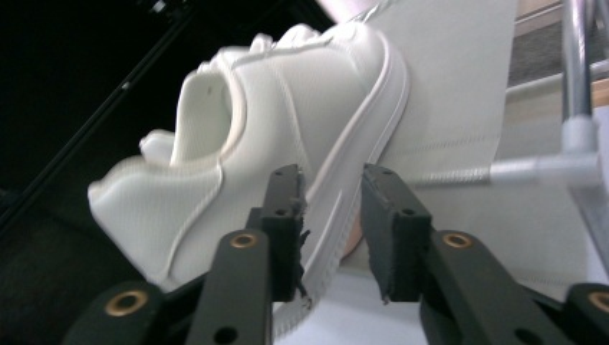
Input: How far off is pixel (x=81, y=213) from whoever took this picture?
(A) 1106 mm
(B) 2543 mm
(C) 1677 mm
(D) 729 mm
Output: A
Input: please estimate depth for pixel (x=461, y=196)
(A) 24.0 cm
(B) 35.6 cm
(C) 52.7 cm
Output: B
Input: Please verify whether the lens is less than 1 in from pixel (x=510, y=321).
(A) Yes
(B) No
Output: B
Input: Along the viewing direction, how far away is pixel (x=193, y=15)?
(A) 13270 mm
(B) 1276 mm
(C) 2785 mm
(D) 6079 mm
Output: B
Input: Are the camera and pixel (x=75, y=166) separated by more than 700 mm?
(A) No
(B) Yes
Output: B
